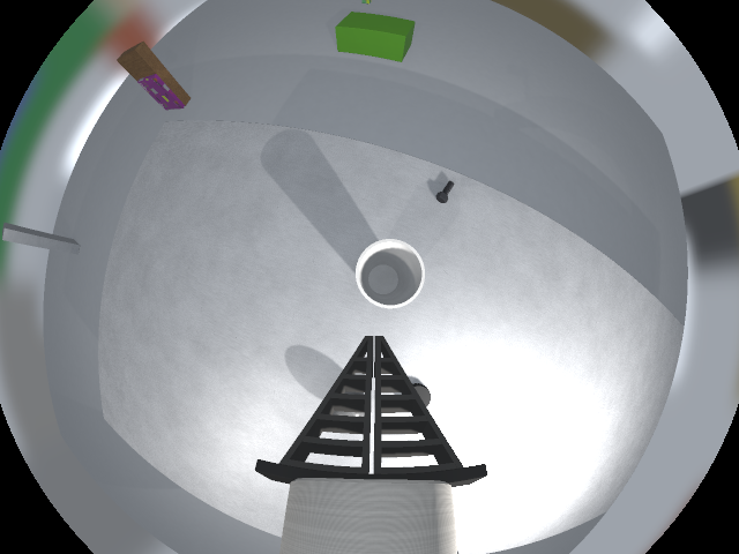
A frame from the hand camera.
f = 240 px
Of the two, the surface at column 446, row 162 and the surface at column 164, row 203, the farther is the surface at column 446, row 162.
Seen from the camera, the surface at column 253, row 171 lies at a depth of 13.2in.
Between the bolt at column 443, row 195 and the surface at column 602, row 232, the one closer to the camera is the bolt at column 443, row 195.
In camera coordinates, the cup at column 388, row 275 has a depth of 12.7in.
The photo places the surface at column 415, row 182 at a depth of 13.3in.
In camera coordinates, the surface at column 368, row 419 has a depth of 3.8in.
